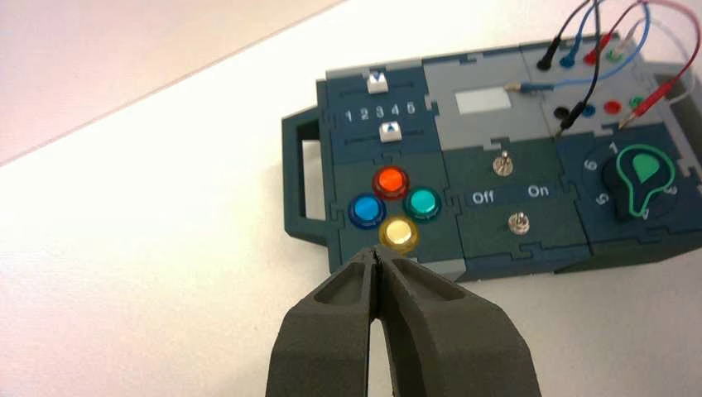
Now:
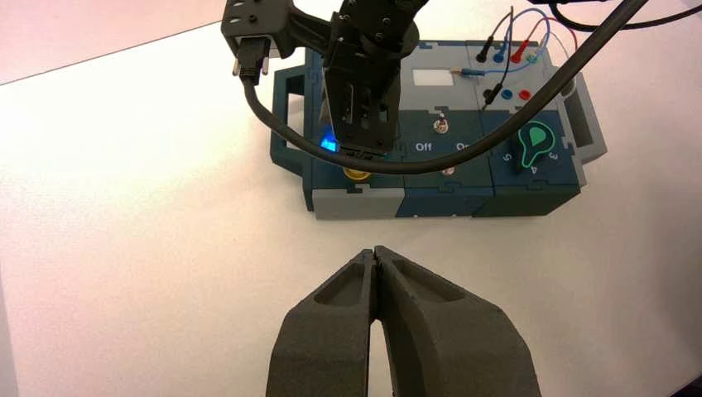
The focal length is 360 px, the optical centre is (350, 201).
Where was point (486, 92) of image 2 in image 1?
[558, 111]
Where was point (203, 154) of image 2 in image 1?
[212, 222]
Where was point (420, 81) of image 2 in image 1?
[466, 107]
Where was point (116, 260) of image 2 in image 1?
[122, 364]
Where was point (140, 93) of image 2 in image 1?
[139, 156]
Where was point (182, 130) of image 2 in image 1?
[187, 195]
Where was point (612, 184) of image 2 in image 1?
out of view
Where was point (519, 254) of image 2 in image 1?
[626, 318]
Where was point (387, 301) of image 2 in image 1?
on the gripper
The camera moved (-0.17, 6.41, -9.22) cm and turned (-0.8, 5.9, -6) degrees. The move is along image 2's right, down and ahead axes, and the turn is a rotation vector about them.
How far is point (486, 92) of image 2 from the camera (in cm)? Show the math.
In image 1: (558, 111)
Lens distortion: small
Corrected for the turn = (558, 111) rotated by (0.8, -5.9, 6) degrees = (520, 130)
Parallax in y = 130 - 92 = 38 px
Pixels from centre = 130 - 201 = -71 px
Depth = (focal length * move down - pixels from centre * move ahead) / parallax = (360 * 6.41 - (-71) * (-9.22)) / 38 = (2307.6 - 654.62) / 38 = 1652.98 / 38 = 43.5 cm
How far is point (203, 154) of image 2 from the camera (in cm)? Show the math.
In image 1: (212, 222)
Lens distortion: small
Corrected for the turn = (212, 222) rotated by (0.8, -5.9, 6) degrees = (166, 201)
Parallax in y = 201 - 154 = 47 px
Pixels from centre = 201 - 201 = 0 px
Depth = (focal length * move down - pixels from centre * move ahead) / parallax = (360 * 6.41 - 0 * (-9.22)) / 47 = (2307.6 - 0) / 47 = 2307.6 / 47 = 49.1 cm
